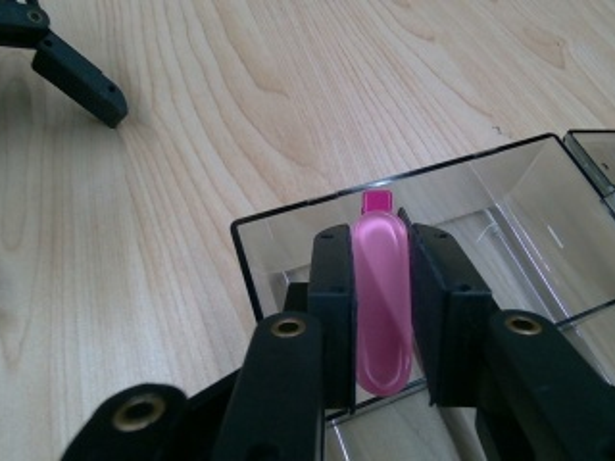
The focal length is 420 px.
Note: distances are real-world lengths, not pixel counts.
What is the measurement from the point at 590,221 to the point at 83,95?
22.2cm

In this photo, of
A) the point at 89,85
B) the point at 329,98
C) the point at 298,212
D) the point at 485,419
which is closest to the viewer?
the point at 485,419

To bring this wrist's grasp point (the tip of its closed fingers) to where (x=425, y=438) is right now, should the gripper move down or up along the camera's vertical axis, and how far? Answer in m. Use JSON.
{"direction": "down", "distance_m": 0.067}

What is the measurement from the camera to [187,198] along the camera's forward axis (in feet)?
0.63

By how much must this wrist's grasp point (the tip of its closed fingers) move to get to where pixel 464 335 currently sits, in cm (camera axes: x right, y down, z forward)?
(0.9, 1.2, -4.0)

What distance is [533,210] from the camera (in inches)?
7.01

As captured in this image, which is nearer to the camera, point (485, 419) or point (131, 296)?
point (485, 419)

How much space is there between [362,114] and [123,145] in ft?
0.39

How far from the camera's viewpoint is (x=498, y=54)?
0.24 m

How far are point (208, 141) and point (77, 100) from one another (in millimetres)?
61

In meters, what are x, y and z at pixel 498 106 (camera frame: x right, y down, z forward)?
(0.104, -0.068, 0.218)

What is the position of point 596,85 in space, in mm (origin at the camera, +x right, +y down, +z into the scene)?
(168, -84, 227)

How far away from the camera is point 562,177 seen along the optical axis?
155mm

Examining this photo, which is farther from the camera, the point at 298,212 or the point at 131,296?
the point at 131,296

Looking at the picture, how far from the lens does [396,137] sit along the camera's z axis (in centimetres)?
20.8

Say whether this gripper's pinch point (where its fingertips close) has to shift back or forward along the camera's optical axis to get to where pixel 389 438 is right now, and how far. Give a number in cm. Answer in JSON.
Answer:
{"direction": "forward", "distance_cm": 3.2}

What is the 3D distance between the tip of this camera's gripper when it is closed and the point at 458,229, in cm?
8.5

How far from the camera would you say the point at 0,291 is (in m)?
0.17

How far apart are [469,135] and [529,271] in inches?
3.06

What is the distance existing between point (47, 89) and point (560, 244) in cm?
26.0

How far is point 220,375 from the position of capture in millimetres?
156

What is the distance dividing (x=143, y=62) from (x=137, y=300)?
0.449ft

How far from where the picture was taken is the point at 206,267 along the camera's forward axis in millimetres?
176

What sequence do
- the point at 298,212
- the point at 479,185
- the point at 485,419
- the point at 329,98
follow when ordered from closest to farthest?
1. the point at 485,419
2. the point at 298,212
3. the point at 479,185
4. the point at 329,98

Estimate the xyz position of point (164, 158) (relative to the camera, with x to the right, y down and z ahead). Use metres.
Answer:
(-0.067, -0.034, 0.203)

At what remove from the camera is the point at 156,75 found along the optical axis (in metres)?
0.23

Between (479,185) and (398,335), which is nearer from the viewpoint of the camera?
(398,335)
